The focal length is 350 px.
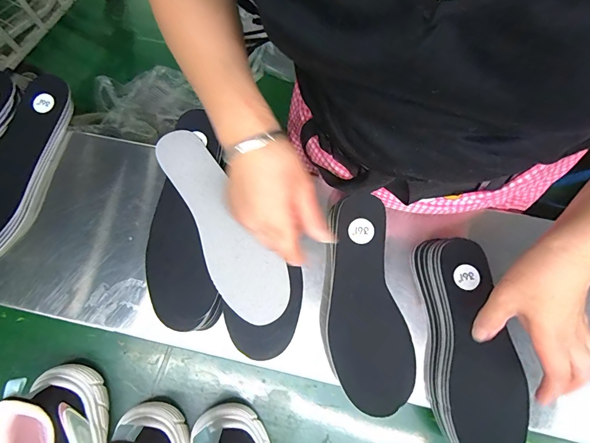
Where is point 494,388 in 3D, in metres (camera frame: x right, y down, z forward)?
(0.194, 0.165, 0.370)

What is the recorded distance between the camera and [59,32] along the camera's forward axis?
135.6 centimetres

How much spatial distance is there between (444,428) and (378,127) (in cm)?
31.5

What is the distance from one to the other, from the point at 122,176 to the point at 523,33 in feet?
1.39

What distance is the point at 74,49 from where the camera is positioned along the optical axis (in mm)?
1434

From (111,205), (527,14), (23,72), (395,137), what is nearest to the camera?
(527,14)

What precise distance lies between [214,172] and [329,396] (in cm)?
29.0

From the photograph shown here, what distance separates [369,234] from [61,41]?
5.443ft

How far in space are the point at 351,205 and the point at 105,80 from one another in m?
0.88

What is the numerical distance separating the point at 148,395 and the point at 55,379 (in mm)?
103

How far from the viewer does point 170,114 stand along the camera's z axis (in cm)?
100.1

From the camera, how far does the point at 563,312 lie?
297 mm

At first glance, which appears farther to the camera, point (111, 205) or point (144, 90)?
point (144, 90)

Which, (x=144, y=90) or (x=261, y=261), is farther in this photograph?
(x=144, y=90)

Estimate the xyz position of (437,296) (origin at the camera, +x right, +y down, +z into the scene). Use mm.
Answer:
(155, 84, 406)

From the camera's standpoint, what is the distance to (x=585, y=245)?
287 mm

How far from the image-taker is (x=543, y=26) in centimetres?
15.9

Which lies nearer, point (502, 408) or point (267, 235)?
point (267, 235)

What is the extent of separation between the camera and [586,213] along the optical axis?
0.29 m

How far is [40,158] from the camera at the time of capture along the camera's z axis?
1.347ft

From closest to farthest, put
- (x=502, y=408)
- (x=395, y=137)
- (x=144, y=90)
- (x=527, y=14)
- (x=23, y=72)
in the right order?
(x=527, y=14)
(x=395, y=137)
(x=502, y=408)
(x=144, y=90)
(x=23, y=72)

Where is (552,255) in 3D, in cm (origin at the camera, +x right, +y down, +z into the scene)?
(19.9, 2.7, 29.7)

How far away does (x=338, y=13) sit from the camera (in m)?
0.19
